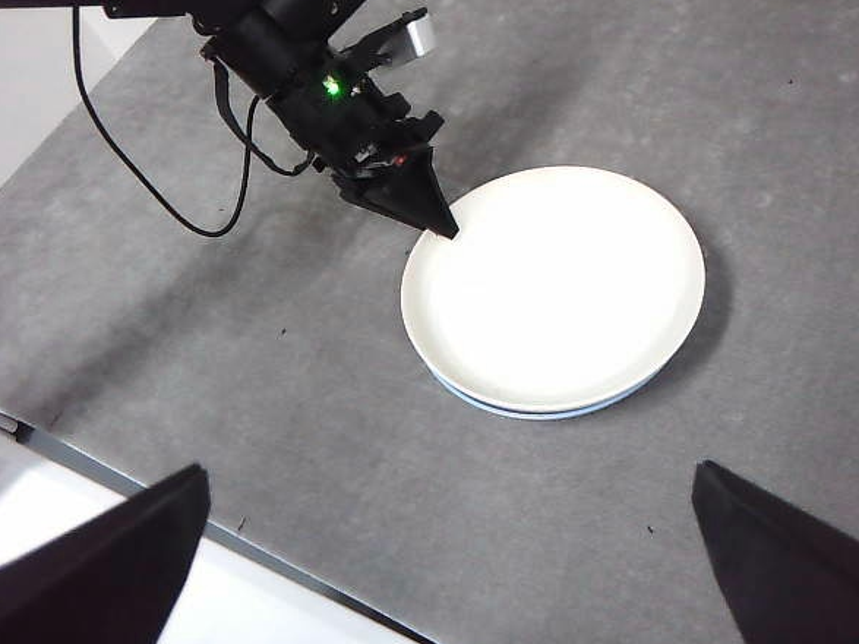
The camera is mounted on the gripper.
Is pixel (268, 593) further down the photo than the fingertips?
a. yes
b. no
a. yes
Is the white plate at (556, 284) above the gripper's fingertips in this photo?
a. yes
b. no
a. yes
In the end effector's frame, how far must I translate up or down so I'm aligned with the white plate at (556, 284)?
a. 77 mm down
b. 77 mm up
a. 77 mm down
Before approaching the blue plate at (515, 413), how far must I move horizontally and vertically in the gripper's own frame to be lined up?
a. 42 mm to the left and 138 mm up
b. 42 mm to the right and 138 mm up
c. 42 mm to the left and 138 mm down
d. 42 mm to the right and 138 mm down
d. 42 mm to the right and 138 mm down
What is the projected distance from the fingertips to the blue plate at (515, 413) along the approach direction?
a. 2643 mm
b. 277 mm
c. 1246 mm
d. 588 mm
b. 277 mm
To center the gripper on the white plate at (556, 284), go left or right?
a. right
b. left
a. right
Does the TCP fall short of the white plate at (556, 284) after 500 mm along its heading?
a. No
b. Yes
a. No
